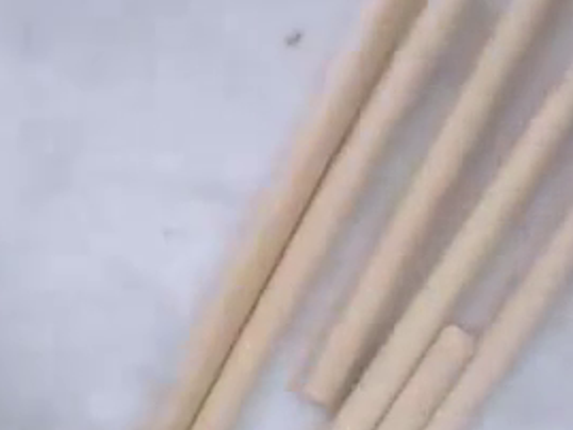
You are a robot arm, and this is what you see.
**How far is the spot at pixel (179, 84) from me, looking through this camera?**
15.4 cm.

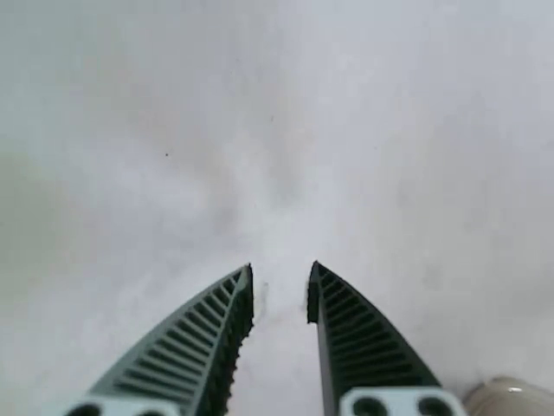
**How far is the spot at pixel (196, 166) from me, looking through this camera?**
15.8 cm.

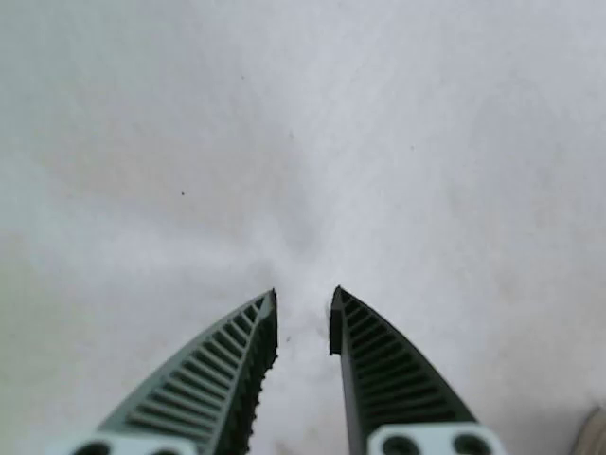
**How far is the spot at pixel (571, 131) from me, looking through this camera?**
15.3 cm.

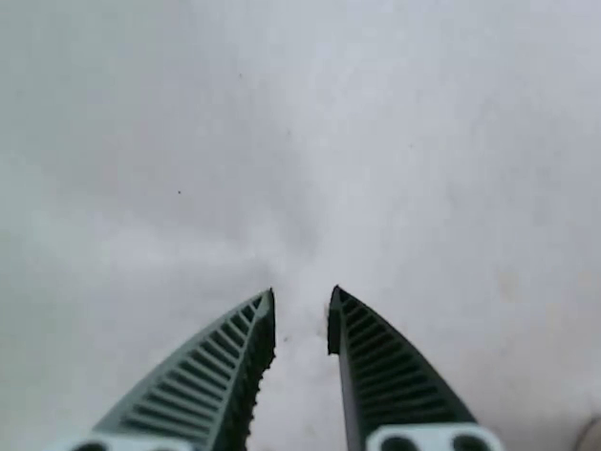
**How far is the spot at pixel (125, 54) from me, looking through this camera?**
13.8 cm.

